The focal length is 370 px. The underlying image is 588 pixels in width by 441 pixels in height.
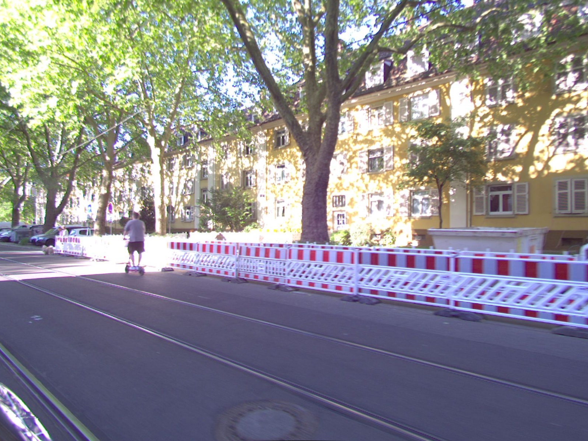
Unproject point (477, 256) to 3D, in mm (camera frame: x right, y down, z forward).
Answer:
(3563, 680, 7053)

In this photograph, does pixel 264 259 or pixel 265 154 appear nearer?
pixel 264 259

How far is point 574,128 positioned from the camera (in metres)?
17.1

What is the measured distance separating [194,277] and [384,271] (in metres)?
6.09

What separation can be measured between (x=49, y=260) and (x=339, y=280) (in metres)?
16.2

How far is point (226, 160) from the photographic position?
36.2 meters

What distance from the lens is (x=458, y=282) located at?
8500mm

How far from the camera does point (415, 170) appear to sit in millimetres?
18976

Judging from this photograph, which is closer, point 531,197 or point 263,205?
point 531,197

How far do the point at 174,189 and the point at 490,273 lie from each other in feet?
133

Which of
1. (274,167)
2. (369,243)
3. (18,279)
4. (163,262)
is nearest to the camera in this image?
(18,279)

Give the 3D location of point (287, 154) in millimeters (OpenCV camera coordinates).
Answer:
(-554, -5281, 29951)

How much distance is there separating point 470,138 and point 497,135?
1.16m

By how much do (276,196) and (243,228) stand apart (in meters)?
3.88

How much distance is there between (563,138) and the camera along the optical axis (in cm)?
1740

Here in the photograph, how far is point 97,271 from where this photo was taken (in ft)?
45.2

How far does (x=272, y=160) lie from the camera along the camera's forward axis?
31.1 metres

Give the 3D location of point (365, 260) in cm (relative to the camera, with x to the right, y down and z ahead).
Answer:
(152, 83, 779)

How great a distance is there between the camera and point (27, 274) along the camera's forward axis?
41.8ft

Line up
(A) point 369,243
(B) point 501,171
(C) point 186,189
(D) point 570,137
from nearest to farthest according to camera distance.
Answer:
(D) point 570,137 < (B) point 501,171 < (A) point 369,243 < (C) point 186,189

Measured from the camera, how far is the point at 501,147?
19.3 metres

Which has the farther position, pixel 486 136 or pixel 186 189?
pixel 186 189

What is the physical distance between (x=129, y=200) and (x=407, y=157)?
40.5 metres
